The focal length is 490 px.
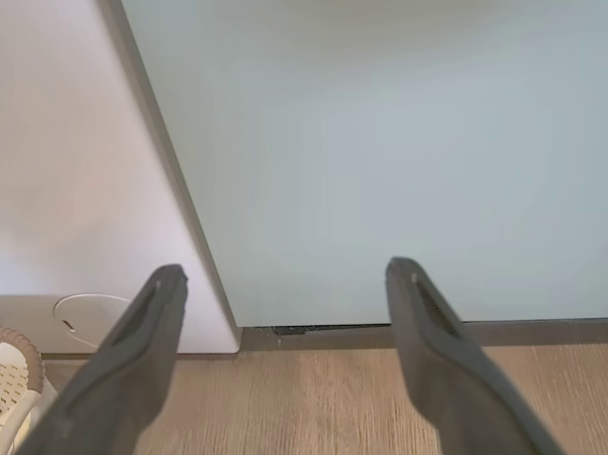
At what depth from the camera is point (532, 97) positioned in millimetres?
264

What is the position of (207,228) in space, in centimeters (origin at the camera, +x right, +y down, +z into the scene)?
(-7.0, 0.2, 34.9)

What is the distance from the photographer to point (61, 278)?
0.404 m

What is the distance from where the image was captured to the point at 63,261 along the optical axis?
1.265 feet

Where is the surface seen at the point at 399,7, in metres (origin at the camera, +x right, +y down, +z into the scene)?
(0.045, -0.104, 0.228)

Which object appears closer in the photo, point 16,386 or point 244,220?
point 244,220

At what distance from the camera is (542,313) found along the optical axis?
16.80 inches

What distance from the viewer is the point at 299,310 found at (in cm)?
42.9

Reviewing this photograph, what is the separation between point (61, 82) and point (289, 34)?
130 mm

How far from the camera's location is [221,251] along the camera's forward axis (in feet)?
1.208

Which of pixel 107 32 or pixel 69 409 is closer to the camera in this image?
pixel 69 409

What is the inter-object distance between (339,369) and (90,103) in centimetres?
35.7

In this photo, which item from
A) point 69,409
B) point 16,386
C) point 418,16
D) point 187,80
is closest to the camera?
point 69,409

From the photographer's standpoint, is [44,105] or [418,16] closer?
[418,16]

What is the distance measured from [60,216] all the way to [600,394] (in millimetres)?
505

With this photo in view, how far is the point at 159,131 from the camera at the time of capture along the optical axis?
0.292 m

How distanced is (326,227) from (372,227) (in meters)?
0.032

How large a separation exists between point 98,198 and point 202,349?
223 mm

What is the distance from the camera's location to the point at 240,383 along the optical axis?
1.651 ft

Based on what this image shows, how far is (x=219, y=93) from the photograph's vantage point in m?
0.264

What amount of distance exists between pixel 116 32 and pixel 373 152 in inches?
6.18

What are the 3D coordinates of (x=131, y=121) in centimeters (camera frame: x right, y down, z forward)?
(-10.1, -6.2, 28.0)

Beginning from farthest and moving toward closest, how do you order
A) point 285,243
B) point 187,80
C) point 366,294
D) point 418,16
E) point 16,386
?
point 16,386
point 366,294
point 285,243
point 187,80
point 418,16
